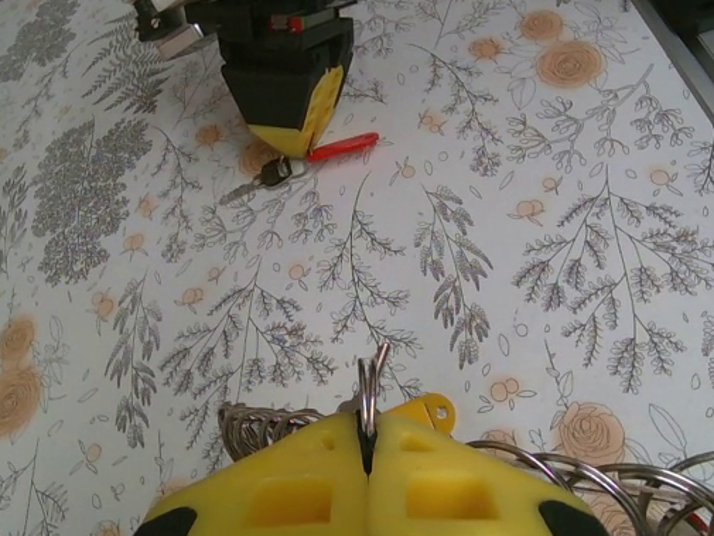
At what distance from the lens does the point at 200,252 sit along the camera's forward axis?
0.35m

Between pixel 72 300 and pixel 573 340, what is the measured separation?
0.30 metres

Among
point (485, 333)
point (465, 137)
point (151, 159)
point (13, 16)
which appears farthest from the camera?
point (13, 16)

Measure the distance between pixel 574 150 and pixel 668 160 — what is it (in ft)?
0.15

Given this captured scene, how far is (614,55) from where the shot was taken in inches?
12.83

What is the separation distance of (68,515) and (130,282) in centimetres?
13.5

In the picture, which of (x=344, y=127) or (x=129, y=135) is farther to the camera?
(x=129, y=135)

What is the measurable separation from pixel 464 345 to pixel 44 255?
0.30 meters

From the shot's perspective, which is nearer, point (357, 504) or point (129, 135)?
point (357, 504)

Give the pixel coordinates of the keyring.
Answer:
(371, 376)

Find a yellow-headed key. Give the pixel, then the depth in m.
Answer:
(427, 409), 0.262 m

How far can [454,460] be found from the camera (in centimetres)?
7.5

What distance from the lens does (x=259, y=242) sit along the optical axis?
1.109 ft

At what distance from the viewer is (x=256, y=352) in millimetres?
304

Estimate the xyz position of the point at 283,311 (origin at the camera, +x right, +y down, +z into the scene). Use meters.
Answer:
(-0.041, 0.024, 0.311)

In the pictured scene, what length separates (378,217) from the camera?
0.32 m

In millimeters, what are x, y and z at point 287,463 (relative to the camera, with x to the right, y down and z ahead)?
(-9, 26, 75)

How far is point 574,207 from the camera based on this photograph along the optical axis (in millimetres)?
289

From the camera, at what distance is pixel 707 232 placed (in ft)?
0.86
